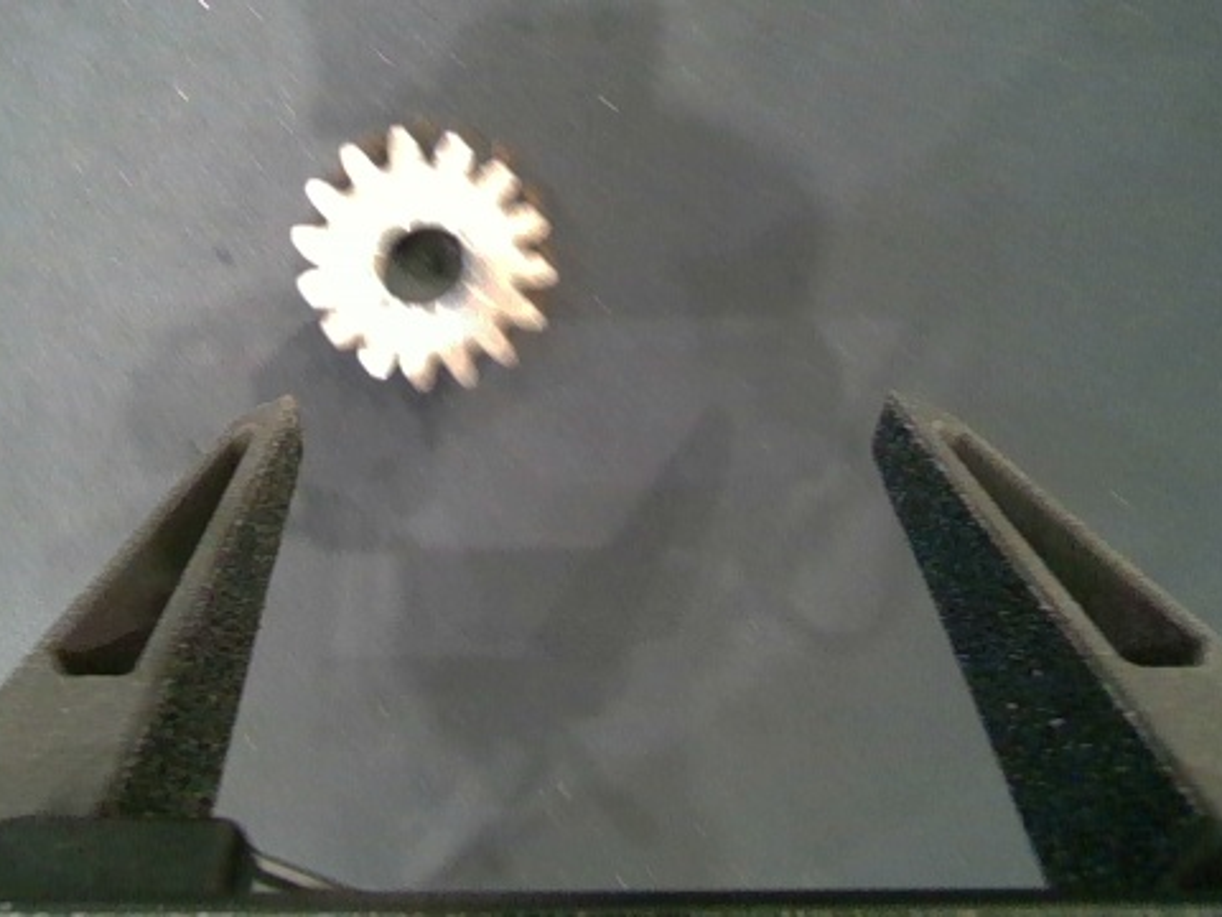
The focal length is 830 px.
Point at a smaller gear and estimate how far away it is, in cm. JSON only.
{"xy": [426, 276], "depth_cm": 14.8}
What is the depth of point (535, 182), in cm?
15.3
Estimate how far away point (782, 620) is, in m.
0.20
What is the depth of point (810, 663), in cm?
20.8
